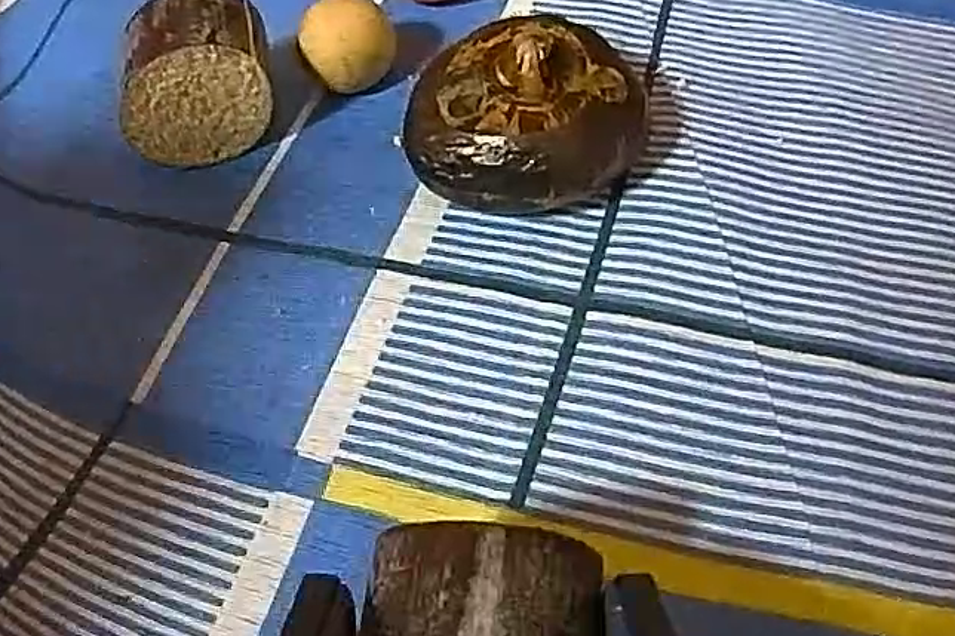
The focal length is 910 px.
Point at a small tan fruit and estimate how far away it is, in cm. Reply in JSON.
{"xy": [349, 40], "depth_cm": 19.5}
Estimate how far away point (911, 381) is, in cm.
14.7
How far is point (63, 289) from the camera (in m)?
0.185
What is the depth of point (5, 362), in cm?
17.4
